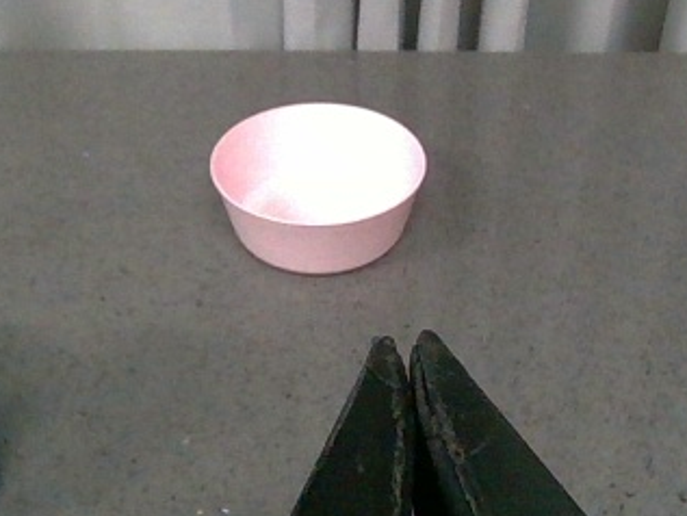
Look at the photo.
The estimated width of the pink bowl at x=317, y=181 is 4 inches.
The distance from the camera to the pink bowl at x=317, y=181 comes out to 21 inches.
